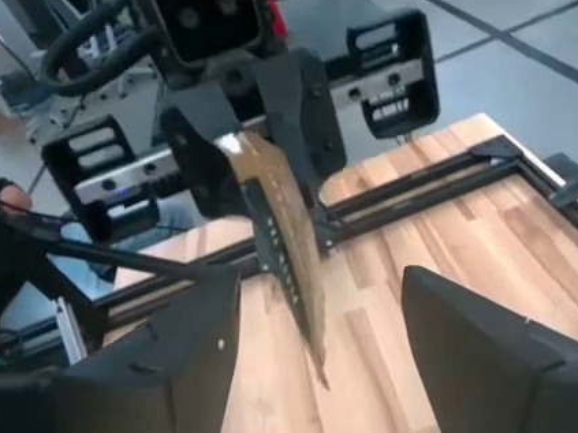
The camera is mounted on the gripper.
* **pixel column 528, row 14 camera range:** 2730 millimetres.
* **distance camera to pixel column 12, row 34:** 4509 millimetres.
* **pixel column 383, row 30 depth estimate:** 208 millimetres.
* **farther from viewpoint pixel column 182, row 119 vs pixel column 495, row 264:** Pixel column 495, row 264.
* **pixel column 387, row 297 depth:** 602 millimetres.
